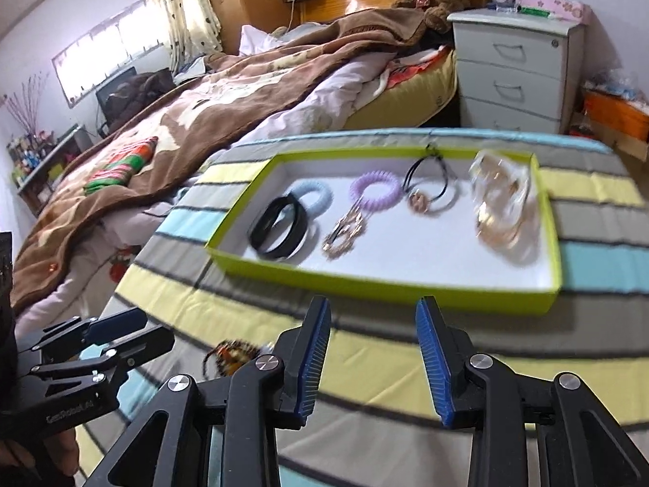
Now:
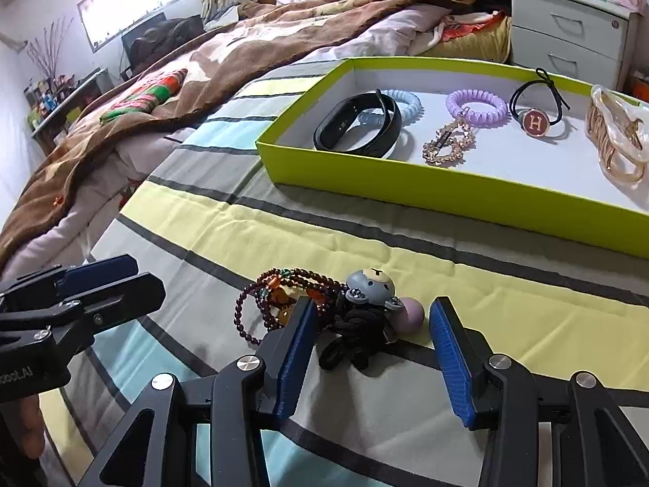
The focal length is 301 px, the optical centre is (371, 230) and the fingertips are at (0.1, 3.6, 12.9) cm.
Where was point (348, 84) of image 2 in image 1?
[279, 175]
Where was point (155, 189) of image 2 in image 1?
[141, 272]
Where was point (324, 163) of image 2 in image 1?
[249, 266]
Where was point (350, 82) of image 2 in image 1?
[281, 172]
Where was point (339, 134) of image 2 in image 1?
[266, 232]
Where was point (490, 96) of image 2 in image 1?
[388, 177]
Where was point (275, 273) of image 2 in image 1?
[225, 343]
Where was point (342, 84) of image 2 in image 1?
[272, 179]
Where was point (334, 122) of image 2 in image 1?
[260, 224]
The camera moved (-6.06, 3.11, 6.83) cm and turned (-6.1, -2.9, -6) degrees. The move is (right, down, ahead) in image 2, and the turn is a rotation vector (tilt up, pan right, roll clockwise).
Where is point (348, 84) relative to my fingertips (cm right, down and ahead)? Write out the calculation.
Match in image 1: (279, 175)
Lens distortion: too large to triangulate
Depth by eye ≈ 25.9 cm
Right of the camera ≈ -2.2 cm
Down from the camera ≈ -13.7 cm
Offset = (right, down, depth) - fingertips = (-2.2, -13.7, 25.9) - (0.1, 3.6, 12.9) = (-2.3, -17.3, 13.0) cm
Between the fingers? no
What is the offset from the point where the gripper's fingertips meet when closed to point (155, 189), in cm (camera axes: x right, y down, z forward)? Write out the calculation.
Match in image 1: (141, 272)
Lens distortion: too large to triangulate
Depth by eye ≈ 23.0 cm
Right of the camera ≈ -20.4 cm
Down from the camera ≈ -3.9 cm
Offset = (right, down, depth) - fingertips = (-20.4, -3.9, 23.0) - (0.1, 3.6, 12.9) = (-20.5, -7.5, 10.1) cm
Between the fingers? no
